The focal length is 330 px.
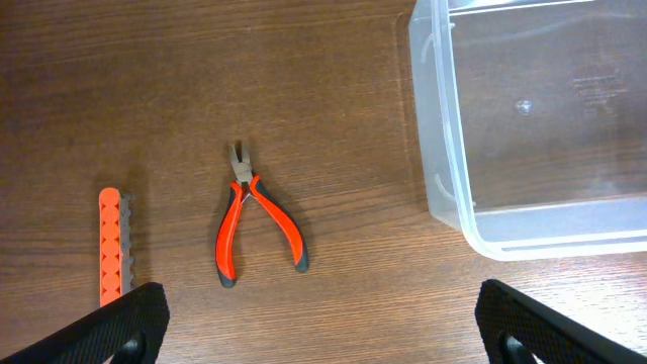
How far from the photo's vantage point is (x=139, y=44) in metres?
0.268

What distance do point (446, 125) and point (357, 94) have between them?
117 millimetres

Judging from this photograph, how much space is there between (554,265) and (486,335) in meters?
0.218

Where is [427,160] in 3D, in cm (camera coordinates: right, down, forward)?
(7.7, -1.7, 24.9)

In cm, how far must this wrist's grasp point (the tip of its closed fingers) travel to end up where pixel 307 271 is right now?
17.1

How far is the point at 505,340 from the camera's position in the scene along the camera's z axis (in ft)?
0.270

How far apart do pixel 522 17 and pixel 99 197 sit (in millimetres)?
373

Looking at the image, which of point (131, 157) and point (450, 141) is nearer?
point (450, 141)

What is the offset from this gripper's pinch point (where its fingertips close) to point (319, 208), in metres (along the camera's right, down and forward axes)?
(-0.003, -0.013, 0.167)

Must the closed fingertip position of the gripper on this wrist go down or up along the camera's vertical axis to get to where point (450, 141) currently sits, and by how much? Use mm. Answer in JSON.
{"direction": "up", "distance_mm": 54}

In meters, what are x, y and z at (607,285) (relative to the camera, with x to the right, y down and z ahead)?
(0.224, 0.082, 0.258)

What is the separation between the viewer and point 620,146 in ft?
0.850

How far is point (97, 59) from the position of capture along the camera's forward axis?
0.880 ft

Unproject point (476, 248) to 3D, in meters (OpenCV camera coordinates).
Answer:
(0.077, 0.033, 0.166)

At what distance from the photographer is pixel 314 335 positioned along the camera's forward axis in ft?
0.855

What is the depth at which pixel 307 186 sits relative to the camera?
0.263m

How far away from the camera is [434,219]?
26.1 centimetres

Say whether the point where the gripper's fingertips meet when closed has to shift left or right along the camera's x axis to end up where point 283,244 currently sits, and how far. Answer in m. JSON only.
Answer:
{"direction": "left", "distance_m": 0.032}

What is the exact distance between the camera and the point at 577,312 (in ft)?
0.845

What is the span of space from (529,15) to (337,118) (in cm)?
17.6

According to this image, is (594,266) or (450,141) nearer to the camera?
(450,141)

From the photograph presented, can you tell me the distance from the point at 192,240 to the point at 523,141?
277 mm

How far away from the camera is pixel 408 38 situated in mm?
264

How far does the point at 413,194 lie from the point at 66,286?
0.292 metres
